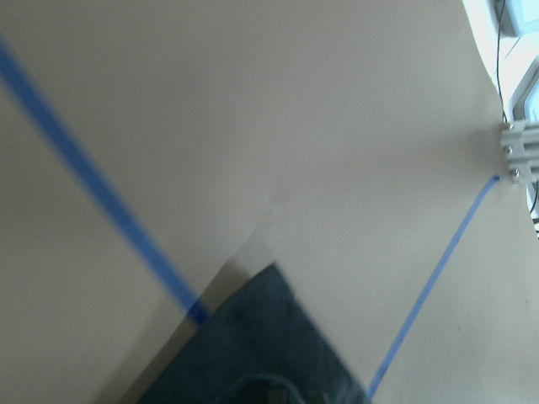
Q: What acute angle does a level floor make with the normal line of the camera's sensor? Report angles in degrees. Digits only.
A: 53
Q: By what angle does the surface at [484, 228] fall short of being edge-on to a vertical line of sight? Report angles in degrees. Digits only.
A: 90
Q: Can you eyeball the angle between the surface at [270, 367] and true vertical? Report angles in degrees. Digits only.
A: 83
